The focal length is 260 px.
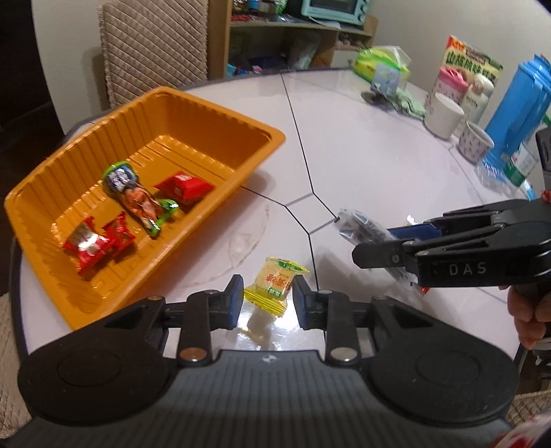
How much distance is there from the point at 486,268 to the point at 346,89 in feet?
1.927

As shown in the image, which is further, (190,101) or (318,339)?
(190,101)

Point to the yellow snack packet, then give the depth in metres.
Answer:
[274,283], 0.156 metres

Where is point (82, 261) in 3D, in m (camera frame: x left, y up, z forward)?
(0.176, -0.041, 0.193)

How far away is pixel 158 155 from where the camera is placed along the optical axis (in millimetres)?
325

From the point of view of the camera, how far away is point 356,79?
62.2 centimetres

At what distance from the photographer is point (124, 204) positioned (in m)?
0.255

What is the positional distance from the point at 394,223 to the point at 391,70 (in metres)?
0.397

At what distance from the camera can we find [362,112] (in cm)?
48.8

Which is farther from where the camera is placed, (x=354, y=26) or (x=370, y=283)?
(x=354, y=26)

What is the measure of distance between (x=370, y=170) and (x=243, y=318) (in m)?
0.286

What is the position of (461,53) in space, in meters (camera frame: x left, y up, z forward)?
(-0.550, 0.472, 0.462)

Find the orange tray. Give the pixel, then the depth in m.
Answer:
(241, 119), 0.285 m

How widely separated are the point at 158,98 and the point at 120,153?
0.312ft

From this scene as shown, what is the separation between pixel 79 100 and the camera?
2.989 ft

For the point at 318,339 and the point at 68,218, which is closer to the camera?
the point at 318,339

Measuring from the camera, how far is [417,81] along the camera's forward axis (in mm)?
1054

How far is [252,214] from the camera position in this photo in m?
0.289

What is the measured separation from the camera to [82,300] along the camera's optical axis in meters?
0.159
